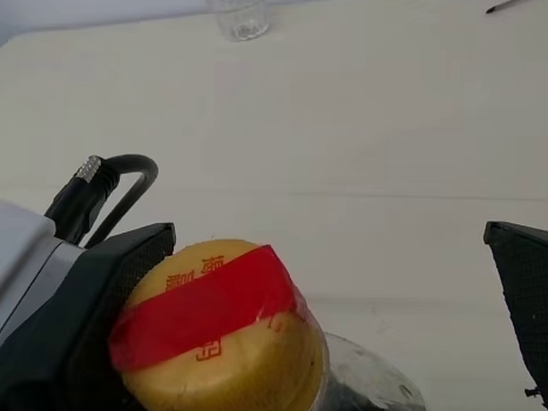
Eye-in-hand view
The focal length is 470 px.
pixel (366, 160) to pixel (109, 315) depth separation: 11.5 inches
pixel (261, 344) z-depth: 2.5 inches
pixel (217, 209) observed depth: 14.0 inches
pixel (136, 261)-to-pixel (496, 8) depth gap: 15.7 inches
